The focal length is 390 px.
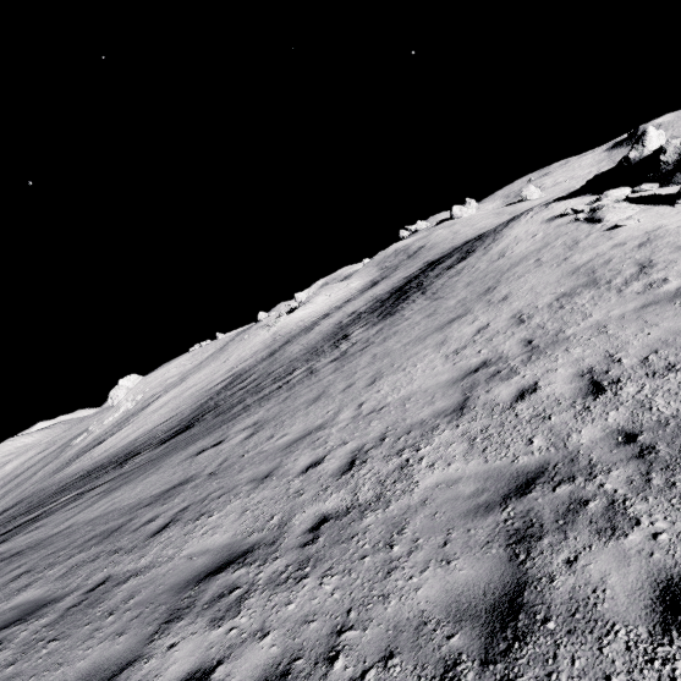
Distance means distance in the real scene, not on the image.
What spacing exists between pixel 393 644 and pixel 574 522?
1962 mm

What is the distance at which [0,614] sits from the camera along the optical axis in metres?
7.42

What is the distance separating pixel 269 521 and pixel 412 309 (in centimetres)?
1237

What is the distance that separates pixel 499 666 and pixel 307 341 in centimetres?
2666

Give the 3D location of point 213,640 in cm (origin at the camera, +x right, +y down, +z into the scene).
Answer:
(-131, 311, 421)

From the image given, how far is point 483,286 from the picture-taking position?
14.4m

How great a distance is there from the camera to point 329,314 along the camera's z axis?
38.1 m

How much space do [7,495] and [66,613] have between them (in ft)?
177

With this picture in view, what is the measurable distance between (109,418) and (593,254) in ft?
177

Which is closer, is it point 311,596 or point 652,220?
point 311,596

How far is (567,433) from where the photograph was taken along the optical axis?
512cm

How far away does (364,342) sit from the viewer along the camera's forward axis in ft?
53.5

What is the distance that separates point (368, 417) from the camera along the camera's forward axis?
343 inches

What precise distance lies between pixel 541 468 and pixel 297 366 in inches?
656

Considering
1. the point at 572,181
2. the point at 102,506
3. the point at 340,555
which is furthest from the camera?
the point at 572,181

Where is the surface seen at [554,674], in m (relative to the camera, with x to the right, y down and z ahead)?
(1.36, 2.12, 2.50)

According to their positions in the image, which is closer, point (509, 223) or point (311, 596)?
point (311, 596)

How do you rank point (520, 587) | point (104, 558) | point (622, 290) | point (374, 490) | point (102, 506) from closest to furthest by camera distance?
point (520, 587)
point (374, 490)
point (104, 558)
point (622, 290)
point (102, 506)

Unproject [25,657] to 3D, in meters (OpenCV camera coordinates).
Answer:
(-4.14, 4.16, 5.42)

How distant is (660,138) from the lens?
18.0 metres

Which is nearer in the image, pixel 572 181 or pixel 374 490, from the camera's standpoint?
pixel 374 490

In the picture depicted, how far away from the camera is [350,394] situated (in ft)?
35.6

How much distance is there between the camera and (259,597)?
181 inches
